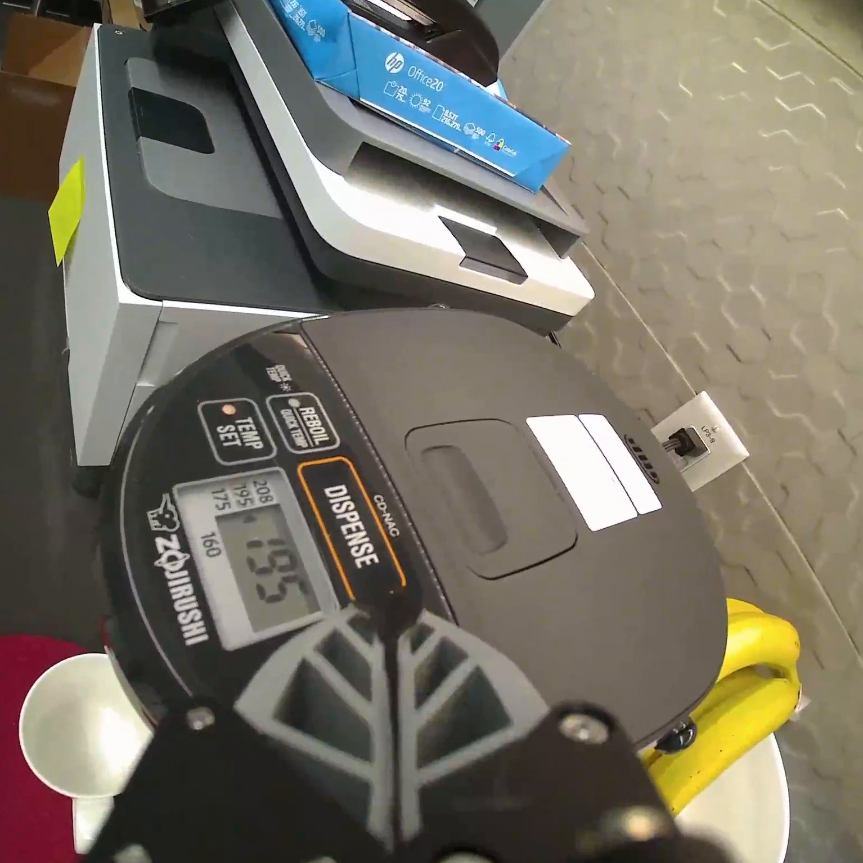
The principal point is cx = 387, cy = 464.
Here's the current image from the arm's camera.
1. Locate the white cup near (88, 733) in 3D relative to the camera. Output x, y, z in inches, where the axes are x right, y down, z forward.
(-6.8, 6.2, 11.5)
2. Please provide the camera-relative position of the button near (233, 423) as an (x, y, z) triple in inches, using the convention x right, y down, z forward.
(-1.8, -0.4, 6.2)
